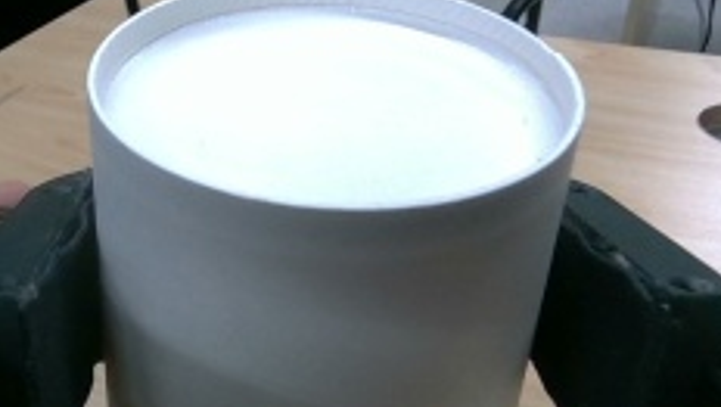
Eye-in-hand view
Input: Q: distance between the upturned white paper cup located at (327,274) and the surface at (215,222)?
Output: Somewhere around 0.011 m.
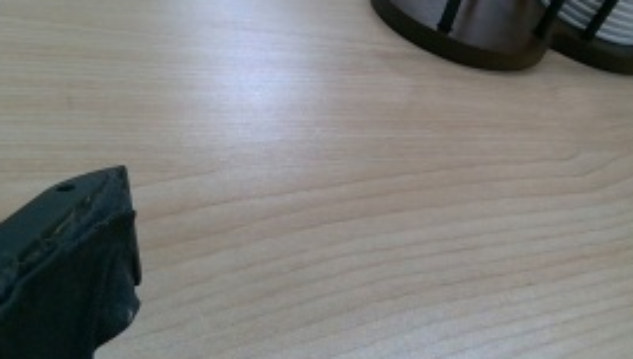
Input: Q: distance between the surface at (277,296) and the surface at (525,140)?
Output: Somewhere around 0.143 m.
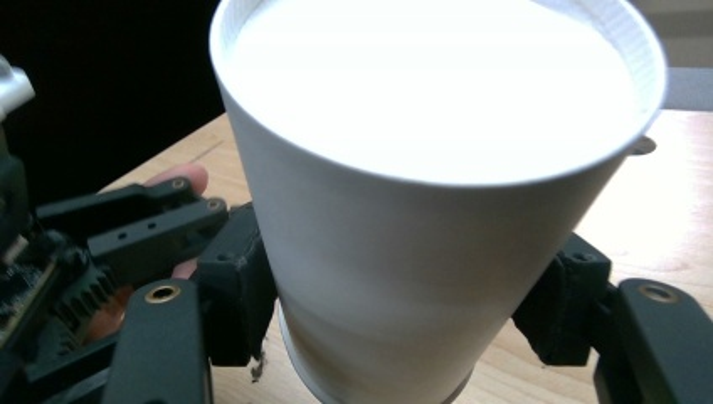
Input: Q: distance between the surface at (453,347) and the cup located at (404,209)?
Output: Somewhere around 0.039 m.
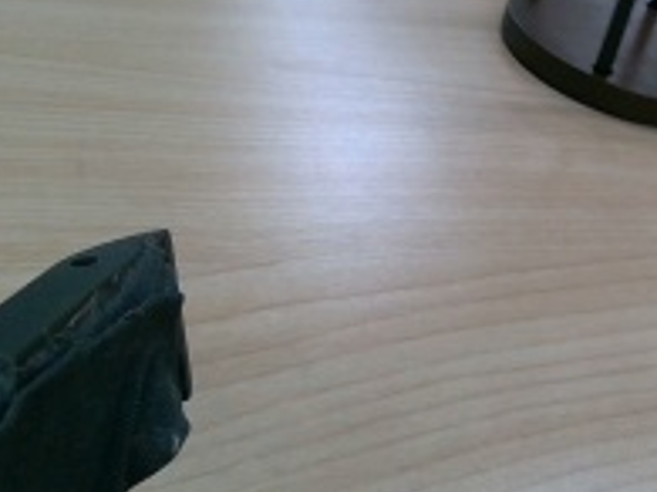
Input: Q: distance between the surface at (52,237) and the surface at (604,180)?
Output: Somewhere around 0.157 m.
